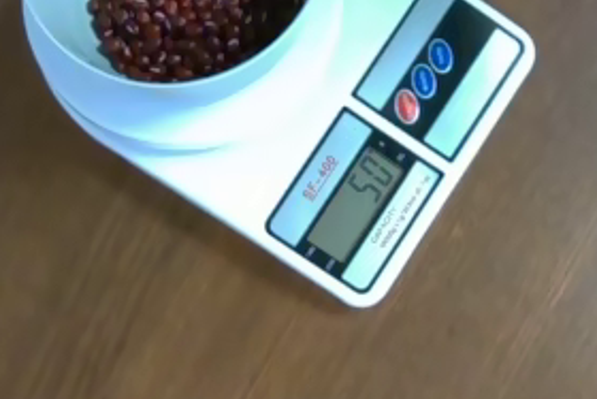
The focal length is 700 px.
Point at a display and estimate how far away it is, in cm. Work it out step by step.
Location: (369, 186)
Endpoints: (324, 252), (387, 158)
Size in the image = √((387 - 324)² + (252 - 158)²) = 113 px
Physical size ≈ 5.2 cm
Distance from the camera = focal length × physical size / size in the image = 700 × 5.2 / 113 = 32.2 cm
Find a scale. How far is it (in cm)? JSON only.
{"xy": [378, 112], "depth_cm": 31.7}
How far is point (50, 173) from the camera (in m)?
0.34
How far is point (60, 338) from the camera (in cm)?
32.9
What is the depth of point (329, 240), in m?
0.31
